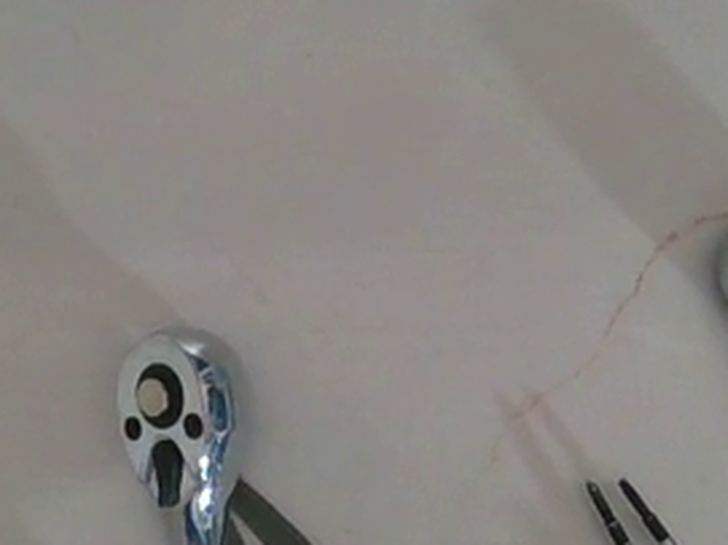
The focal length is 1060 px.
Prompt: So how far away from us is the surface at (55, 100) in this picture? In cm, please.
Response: Roughly 23.7 centimetres.

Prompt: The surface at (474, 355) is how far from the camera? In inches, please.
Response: The depth is 9.1 inches.

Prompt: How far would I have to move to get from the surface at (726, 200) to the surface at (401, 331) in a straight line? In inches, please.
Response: It's about 3.1 inches.

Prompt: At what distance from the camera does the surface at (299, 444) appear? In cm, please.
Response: About 22.6 centimetres.

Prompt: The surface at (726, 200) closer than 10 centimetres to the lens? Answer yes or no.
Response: No.

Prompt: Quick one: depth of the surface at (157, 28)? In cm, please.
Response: Somewhere near 24.1 centimetres.

